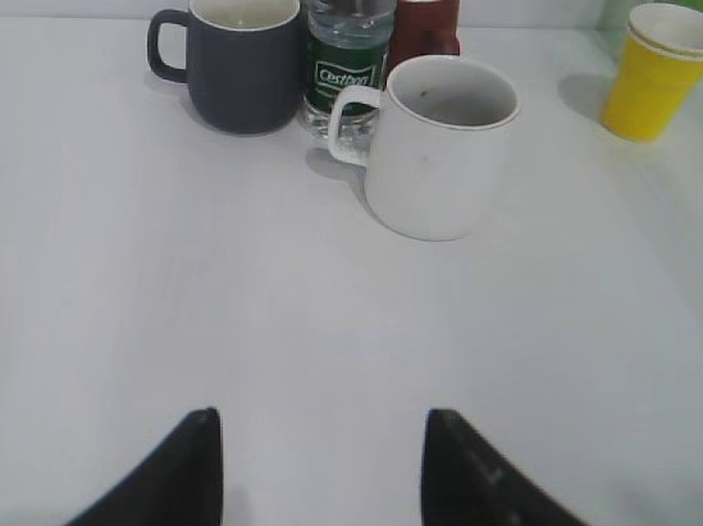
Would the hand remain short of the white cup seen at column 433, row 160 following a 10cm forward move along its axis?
Yes.
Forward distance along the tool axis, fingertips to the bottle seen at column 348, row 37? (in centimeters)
Approximately 35.4cm.
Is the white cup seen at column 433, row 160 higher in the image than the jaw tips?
Yes.
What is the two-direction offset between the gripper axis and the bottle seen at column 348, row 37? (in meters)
0.022m right, 0.078m up.
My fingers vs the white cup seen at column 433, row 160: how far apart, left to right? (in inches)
2.7in right.
